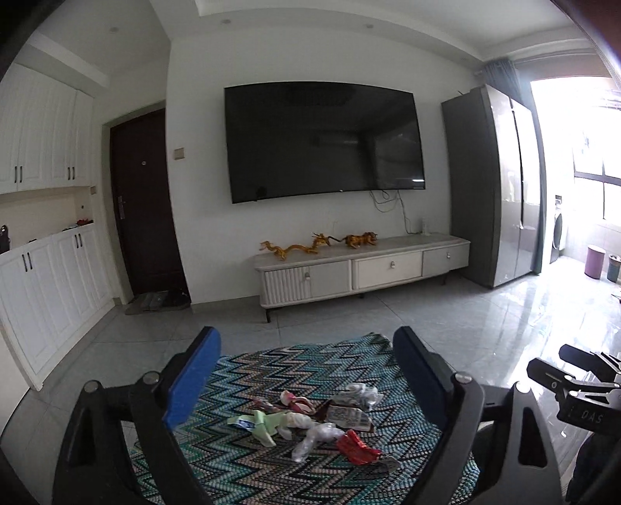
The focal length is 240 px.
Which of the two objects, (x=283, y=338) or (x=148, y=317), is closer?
(x=283, y=338)

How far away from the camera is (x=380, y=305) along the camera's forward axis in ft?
5.55

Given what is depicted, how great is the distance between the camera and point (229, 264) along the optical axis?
173.7 centimetres

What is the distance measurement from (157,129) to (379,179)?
2.24m

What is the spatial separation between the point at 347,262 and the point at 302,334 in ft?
1.85

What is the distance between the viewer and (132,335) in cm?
144.5

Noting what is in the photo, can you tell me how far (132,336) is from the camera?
4.706 ft

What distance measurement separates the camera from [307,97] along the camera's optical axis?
1458 mm

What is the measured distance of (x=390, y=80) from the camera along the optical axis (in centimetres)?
156.5

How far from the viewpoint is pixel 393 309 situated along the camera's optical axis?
63.06 inches

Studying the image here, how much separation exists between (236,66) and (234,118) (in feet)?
1.74

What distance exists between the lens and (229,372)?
499 mm

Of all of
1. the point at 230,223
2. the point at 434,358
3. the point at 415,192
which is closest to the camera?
the point at 434,358

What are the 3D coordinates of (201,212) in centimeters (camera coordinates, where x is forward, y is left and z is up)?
(160.5, 77.8, 35.9)

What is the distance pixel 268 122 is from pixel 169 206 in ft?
4.39

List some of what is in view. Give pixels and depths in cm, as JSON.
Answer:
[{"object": "trash", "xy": [347, 417], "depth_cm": 33.9}, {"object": "zigzag cloth", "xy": [248, 458], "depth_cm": 28.4}]

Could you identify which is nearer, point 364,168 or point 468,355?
point 468,355

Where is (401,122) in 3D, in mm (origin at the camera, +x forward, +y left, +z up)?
(1625, -782, 1156)
